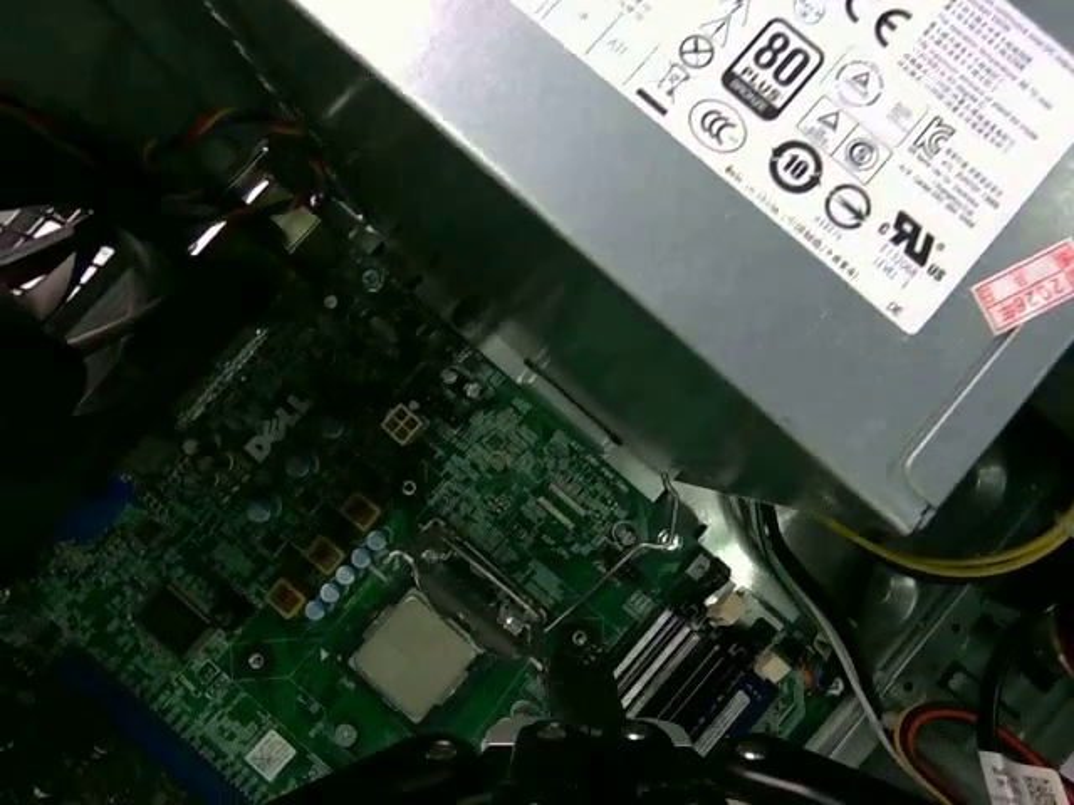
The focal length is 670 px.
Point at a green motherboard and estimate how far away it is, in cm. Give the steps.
Pixel: (359, 532)
Edges: (212, 764), (534, 397)
Size in pixels = √((534 − 212)² + (764 − 397)²) = 488 px
Physical size ≈ 16.1 cm
Distance = focal length × physical size ÷ size in pixels = 670 × 16.1 ÷ 488 = 22.1 cm
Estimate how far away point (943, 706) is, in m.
0.192
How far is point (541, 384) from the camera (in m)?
0.231
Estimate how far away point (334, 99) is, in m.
0.114
